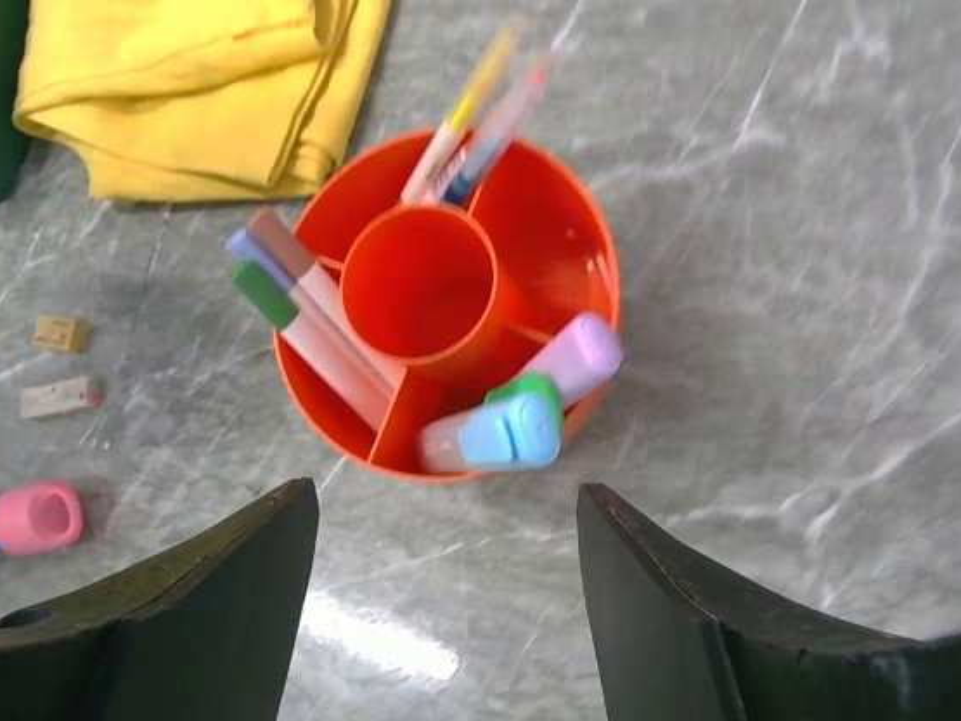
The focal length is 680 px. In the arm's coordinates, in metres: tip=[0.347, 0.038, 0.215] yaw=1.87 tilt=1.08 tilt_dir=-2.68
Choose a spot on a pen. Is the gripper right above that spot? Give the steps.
Pen: at (478, 87)
Spot straight below the gripper: (584, 517)
Error right in the image ≈ -0.016 m
Error up in the image ≈ 0.159 m
Image right, in the arm's axes = (cos(yaw), sin(yaw)) = (cos(1.87), sin(1.87)) = (-0.295, 0.956)
Image up, in the arm's axes = (-sin(yaw), cos(yaw)) = (-0.956, -0.295)
Move = error right × image right + error up × image up = -0.016 × (-0.295, 0.956) + 0.159 × (-0.956, -0.295) = (-0.147, -0.062) m
Target = tip + move = (0.347, 0.038) + (-0.147, -0.062) = (0.200, -0.024) m
Distance to move = √((-0.147)² + (-0.062)²) = 0.160 m
Lined up (within 0.02 m)? 0.160 ≥ 0.02, so no
